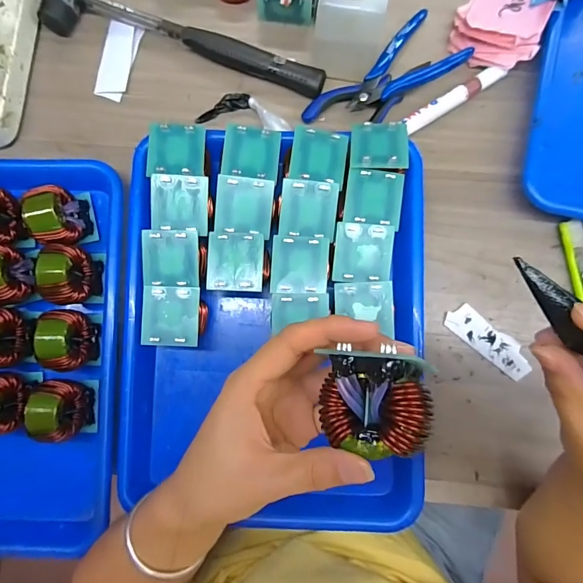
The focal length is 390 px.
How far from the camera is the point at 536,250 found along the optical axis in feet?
1.175

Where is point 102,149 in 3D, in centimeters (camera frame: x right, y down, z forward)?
(-18.0, -13.5, 37.0)

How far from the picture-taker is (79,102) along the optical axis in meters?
0.375

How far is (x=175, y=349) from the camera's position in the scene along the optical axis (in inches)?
13.60

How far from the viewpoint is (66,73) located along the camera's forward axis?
0.378 meters

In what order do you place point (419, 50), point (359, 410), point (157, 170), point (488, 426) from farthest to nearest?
point (419, 50)
point (488, 426)
point (157, 170)
point (359, 410)

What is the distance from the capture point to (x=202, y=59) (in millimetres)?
376

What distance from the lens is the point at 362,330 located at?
16.5cm

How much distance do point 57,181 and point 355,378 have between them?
0.316 metres

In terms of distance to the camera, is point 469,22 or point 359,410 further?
point 469,22

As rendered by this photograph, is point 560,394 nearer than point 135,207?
Yes

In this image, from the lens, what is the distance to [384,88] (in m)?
0.354

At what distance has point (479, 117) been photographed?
0.370 meters

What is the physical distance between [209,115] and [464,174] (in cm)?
24.1

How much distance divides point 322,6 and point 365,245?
18.3 cm

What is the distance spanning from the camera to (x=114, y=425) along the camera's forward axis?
31.4 centimetres

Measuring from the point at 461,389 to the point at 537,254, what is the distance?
14.0 centimetres

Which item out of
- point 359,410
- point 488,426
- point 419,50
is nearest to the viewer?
point 359,410

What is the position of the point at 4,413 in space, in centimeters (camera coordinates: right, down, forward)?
(-23.2, 9.9, 30.5)

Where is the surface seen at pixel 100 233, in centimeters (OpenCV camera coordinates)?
(-17.5, -5.3, 35.2)

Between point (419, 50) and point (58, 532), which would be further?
point (419, 50)

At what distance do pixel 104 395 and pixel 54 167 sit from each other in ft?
0.654

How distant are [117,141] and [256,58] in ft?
0.495
